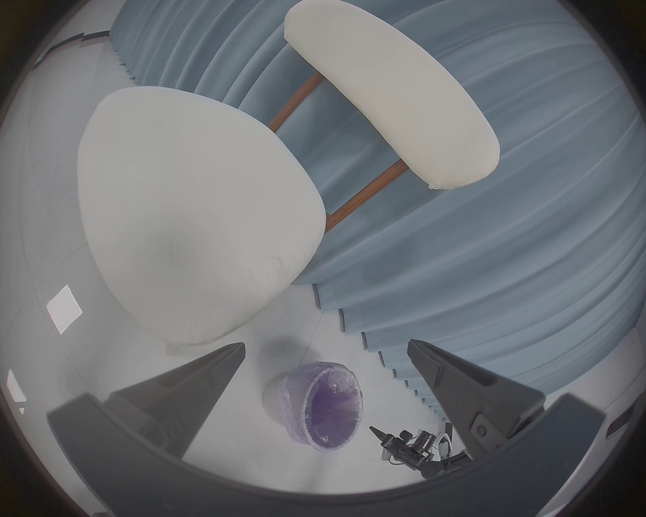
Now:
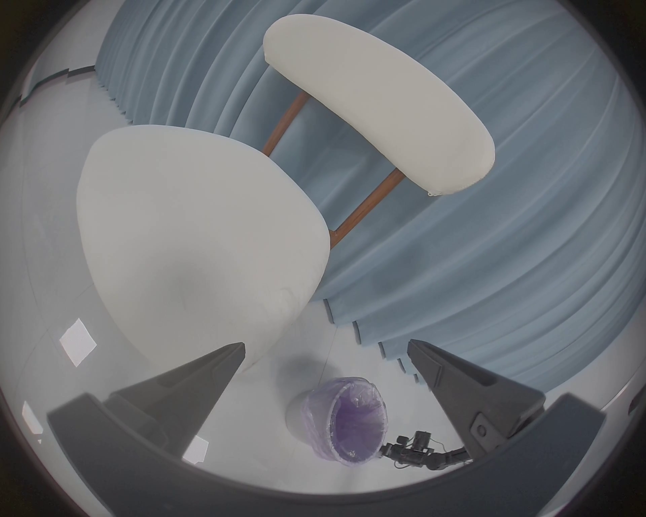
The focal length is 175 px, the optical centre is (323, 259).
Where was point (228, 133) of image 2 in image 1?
[237, 105]
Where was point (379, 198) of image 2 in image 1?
[380, 187]
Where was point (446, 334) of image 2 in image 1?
[429, 333]
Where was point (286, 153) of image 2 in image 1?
[293, 131]
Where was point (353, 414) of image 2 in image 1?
[329, 400]
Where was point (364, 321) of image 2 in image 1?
[350, 310]
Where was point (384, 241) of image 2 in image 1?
[379, 231]
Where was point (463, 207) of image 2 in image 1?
[461, 209]
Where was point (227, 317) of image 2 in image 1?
[214, 278]
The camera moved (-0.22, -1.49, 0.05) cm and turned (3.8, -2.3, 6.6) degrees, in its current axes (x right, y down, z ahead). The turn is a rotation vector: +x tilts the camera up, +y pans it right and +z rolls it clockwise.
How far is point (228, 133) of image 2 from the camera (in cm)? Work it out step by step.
In image 1: (237, 105)
Lens distortion: too large to triangulate
Depth ≈ 43.4 cm
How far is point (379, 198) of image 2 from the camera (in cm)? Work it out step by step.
In image 1: (380, 187)
Lens distortion: small
Without the rotation = (380, 187) rotated by (-3.8, 2.3, -6.6) degrees = (378, 193)
Shift in y = 193 - 198 = -5 px, too small to triangulate
Depth ≈ 35.6 cm
